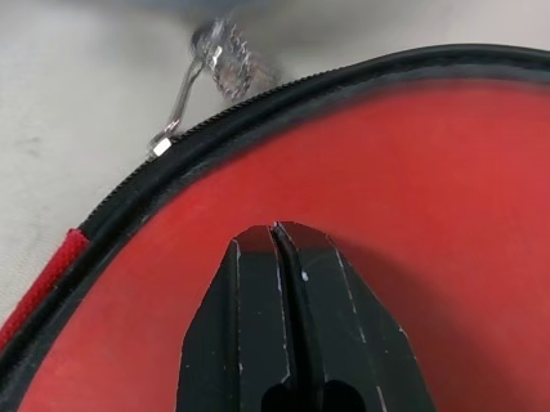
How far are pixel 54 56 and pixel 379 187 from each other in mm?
113

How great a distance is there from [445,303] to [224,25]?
92mm

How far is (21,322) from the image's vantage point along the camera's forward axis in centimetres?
9.6

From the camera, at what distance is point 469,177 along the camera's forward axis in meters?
0.114

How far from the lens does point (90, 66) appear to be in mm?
153

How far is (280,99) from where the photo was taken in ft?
0.389

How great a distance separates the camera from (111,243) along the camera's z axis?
0.345ft

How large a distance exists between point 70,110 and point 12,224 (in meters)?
0.039

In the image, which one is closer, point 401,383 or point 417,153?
point 401,383

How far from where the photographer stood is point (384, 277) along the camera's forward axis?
105mm

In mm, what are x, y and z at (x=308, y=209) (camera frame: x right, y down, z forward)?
(7, 1, 110)

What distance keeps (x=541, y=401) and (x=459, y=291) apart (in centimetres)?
2.2

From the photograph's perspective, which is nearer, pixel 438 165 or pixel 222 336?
pixel 222 336

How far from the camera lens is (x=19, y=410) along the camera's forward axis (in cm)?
9.2

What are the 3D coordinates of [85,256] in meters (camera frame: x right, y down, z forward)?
(-0.039, 0.011, 0.102)

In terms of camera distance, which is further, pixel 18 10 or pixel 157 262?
pixel 18 10

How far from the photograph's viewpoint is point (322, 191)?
11.2 cm
